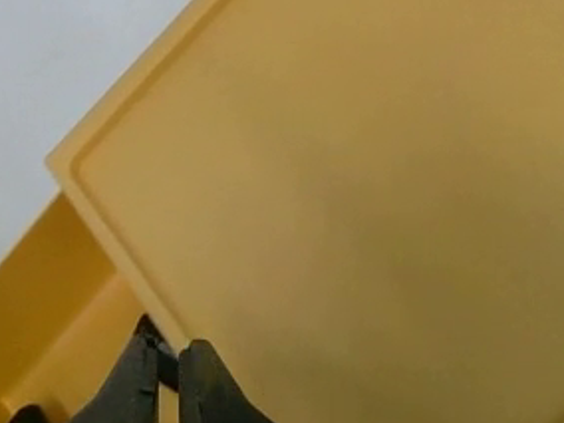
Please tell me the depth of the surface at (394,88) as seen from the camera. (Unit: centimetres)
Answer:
roughly 22.0 centimeters
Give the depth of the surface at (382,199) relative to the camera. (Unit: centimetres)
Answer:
roughly 21.0 centimeters
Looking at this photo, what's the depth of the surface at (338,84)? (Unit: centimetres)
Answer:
roughly 22.8 centimeters
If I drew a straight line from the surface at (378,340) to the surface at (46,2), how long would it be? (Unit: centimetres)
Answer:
roughly 29.8 centimeters
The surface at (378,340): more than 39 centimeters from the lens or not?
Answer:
no
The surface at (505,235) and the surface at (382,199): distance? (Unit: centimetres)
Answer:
roughly 3.3 centimeters
